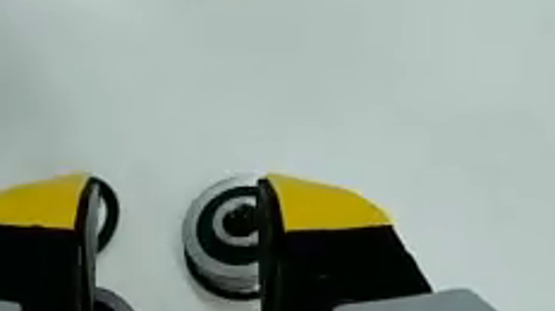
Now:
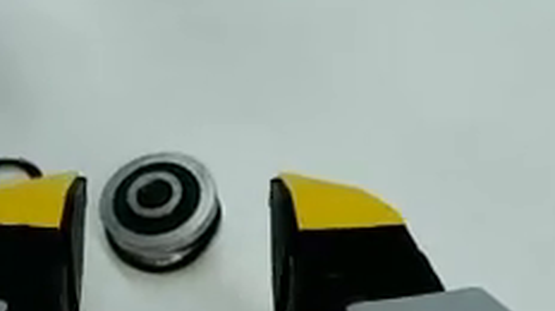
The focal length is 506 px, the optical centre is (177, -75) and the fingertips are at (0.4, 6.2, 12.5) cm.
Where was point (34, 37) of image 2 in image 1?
[83, 38]
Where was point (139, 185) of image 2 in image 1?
[226, 210]
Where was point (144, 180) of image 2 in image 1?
[231, 205]
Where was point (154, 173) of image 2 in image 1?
[240, 198]
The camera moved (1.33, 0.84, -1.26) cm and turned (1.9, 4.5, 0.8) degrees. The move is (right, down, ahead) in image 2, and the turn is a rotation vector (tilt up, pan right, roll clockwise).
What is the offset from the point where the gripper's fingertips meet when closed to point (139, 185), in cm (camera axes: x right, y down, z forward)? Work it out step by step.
Same point in image 1: (226, 210)
Lens distortion: too large to triangulate
Depth by eye: about 16.1 cm
Right of the camera: about -1.3 cm
Down from the camera: about 9.1 cm
Offset = (right, down, depth) - fingertips = (-1.3, 9.1, 16.1) - (0.4, 6.2, 12.5) = (-1.7, 2.9, 3.6) cm
Between the fingers? no
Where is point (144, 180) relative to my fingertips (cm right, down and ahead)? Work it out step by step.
Same point in image 1: (231, 205)
Lens distortion: too large to triangulate
Depth by eye: about 16.3 cm
Right of the camera: about -1.2 cm
Down from the camera: about 9.0 cm
Offset = (right, down, depth) - fingertips = (-1.2, 9.0, 16.3) - (0.4, 6.2, 12.5) = (-1.6, 2.8, 3.8) cm
Between the fingers? no
